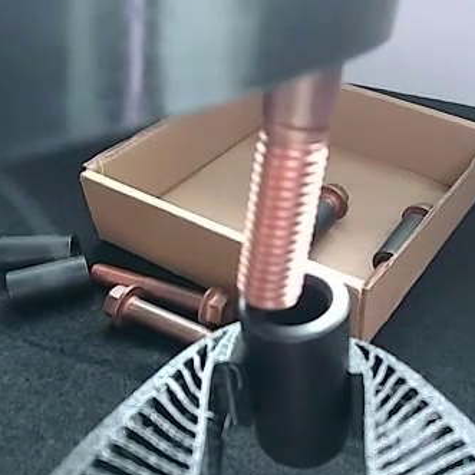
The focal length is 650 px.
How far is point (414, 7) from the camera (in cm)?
45.0
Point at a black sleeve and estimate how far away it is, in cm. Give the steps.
Location: (297, 398)
Edge pixels: (244, 374), (347, 370)
Span in the image = sqrt((347 - 244)^2 + (374 - 370)^2) = 103 px
Actual span ≈ 1.9 cm
Depth = focal length * actual span / span in the image = 650 * 1.9 / 103 = 12.0 cm
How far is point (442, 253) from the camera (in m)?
0.35
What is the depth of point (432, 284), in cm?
32.7
